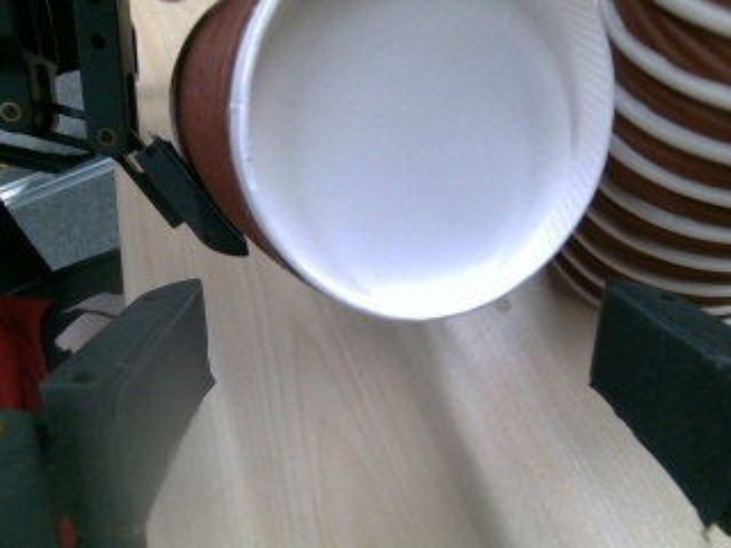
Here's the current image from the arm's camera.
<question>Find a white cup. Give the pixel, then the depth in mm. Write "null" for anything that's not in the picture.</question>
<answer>(410, 147), 66 mm</answer>
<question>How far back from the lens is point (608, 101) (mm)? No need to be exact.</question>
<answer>~68 mm.</answer>
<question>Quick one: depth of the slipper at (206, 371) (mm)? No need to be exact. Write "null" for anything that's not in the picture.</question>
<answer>null</answer>
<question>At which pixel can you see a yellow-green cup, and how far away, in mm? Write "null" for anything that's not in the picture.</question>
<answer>null</answer>
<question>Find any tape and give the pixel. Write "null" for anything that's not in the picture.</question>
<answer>null</answer>
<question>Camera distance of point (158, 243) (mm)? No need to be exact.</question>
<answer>~236 mm.</answer>
